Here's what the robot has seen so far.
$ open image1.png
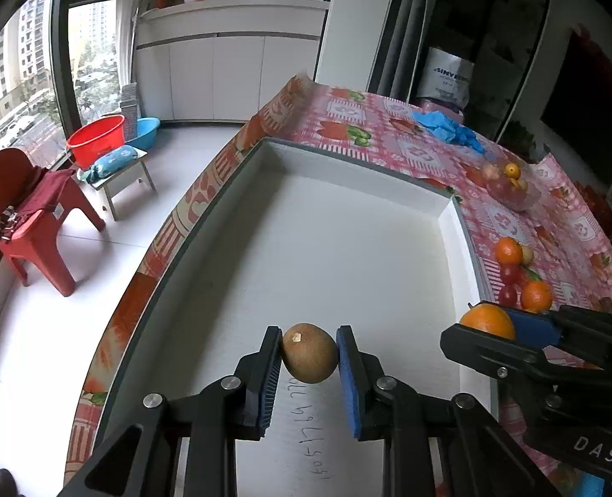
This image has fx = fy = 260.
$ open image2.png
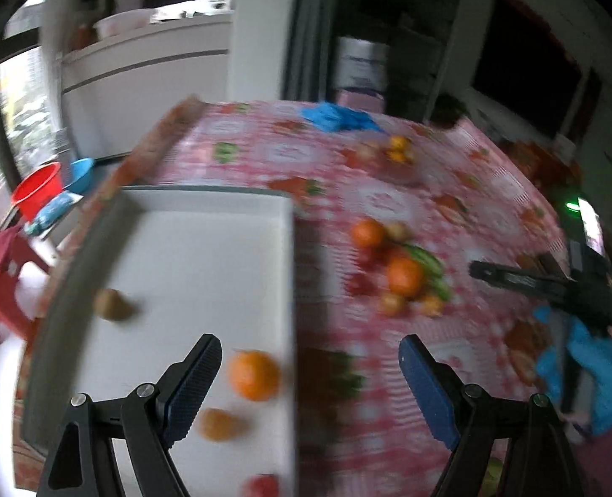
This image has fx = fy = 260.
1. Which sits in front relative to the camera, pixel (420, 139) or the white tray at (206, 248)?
The white tray at (206, 248) sits closer.
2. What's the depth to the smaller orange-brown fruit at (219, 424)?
I'd estimate 0.128 m.
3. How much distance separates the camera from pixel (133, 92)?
That's 1.059 m.
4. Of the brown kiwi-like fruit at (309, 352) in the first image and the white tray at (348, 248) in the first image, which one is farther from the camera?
The farther one is the white tray.
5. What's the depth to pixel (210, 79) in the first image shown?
Somewhere near 1.231 m.
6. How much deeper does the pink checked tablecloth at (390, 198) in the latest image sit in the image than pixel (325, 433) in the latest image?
Around 0.212 m, I think.
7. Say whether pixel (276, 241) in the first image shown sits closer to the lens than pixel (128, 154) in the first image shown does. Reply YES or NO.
YES
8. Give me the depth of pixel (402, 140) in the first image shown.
It's roughly 0.409 m from the lens.
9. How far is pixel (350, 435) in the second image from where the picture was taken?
Estimated at 0.151 m.
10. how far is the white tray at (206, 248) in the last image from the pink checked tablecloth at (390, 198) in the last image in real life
Best guess: 0.263 m.
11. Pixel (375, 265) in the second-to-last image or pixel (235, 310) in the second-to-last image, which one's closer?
Pixel (235, 310) in the second-to-last image is closer.
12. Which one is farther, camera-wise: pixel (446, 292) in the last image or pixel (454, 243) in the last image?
Pixel (454, 243) in the last image lies farther out.
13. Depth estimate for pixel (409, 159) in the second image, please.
Roughly 0.392 m.
